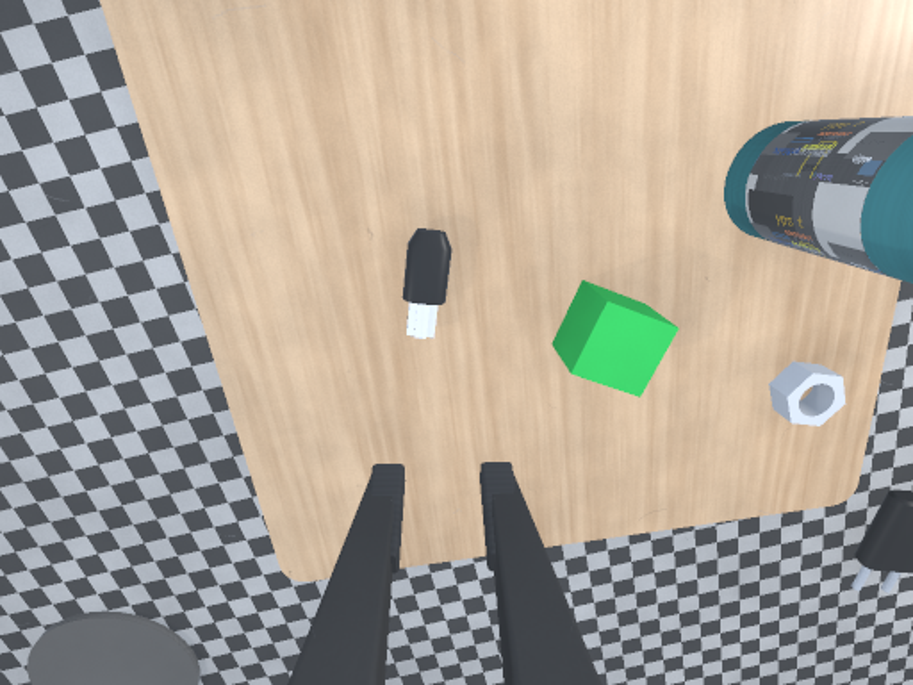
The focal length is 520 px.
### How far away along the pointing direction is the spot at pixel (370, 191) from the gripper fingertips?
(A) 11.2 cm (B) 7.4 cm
(A)

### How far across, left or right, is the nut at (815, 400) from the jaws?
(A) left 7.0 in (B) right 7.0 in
(B)

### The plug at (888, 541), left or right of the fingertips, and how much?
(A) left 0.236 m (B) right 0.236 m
(B)

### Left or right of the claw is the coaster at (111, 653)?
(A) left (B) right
(A)

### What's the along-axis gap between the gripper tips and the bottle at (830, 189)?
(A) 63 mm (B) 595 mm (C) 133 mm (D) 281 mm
(A)

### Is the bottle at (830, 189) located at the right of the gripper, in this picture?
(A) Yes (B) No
(A)

